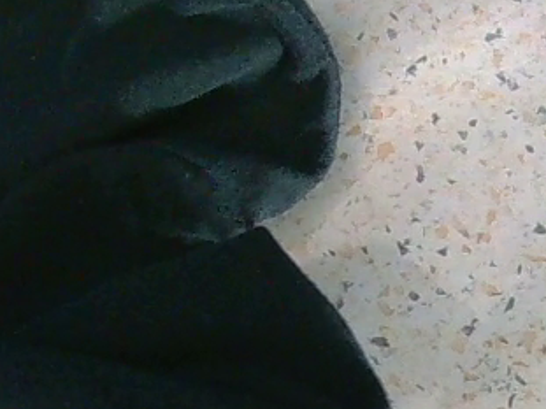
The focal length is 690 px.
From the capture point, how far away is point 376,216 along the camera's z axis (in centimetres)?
16.0

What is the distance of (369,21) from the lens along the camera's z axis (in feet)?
0.538

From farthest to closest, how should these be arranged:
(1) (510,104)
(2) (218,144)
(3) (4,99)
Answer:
1. (3) (4,99)
2. (2) (218,144)
3. (1) (510,104)

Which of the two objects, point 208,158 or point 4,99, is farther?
point 4,99

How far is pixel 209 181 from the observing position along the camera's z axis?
0.549ft

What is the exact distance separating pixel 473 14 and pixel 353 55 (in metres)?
0.028

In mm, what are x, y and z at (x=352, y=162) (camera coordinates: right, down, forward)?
(19, -10, 164)

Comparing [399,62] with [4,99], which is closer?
[399,62]

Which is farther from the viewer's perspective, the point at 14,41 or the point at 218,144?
the point at 14,41

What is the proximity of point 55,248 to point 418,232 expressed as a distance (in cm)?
9.1

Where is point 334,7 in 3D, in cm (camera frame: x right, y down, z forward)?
(1.5, -4.6, 16.8)

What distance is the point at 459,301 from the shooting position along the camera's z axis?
15.1cm

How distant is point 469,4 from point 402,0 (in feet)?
0.050

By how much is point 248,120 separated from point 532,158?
0.220 feet

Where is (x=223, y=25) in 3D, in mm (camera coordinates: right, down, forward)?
(-11, -42, 171)

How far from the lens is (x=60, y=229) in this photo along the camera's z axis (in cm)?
17.9

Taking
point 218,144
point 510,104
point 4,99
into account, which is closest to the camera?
point 510,104

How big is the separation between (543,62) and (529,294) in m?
0.050

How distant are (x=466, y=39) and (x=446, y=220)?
0.132 feet

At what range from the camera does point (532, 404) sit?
143 mm

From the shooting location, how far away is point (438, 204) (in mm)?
155

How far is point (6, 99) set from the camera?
19.6 centimetres

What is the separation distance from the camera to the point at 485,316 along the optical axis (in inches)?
5.84
